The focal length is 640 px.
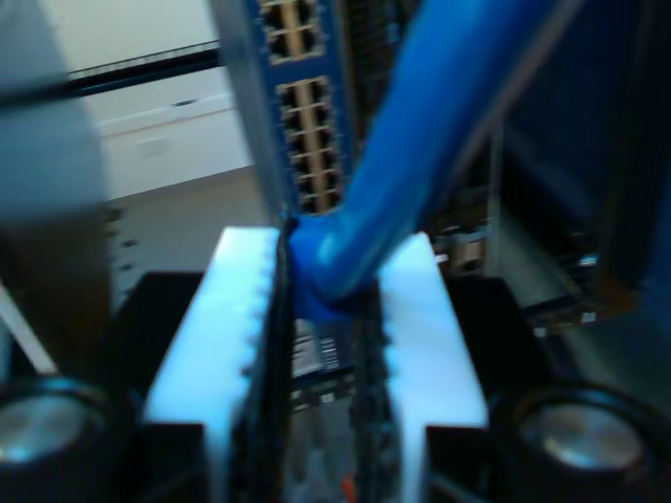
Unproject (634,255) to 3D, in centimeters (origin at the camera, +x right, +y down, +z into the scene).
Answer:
(21.7, 0.4, 47.9)

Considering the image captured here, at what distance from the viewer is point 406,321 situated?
0.273 ft

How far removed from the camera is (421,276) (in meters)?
0.09

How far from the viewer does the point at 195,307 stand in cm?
8.4

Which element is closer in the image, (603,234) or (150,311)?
(150,311)

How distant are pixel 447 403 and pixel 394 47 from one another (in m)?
0.30

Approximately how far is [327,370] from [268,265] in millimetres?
381

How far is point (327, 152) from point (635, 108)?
193mm

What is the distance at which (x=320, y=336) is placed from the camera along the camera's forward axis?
44.6 centimetres

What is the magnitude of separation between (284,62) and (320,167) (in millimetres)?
67

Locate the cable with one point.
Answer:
[419, 157]

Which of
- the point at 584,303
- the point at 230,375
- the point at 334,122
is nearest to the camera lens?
the point at 230,375

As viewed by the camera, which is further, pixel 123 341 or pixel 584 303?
pixel 584 303

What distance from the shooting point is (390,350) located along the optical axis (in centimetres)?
7.7

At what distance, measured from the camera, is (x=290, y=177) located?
1.266 ft

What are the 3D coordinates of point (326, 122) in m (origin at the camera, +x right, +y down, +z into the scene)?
(-0.010, -0.073, 0.368)

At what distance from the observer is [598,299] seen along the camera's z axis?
1.668 feet

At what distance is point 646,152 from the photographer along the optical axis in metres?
0.42
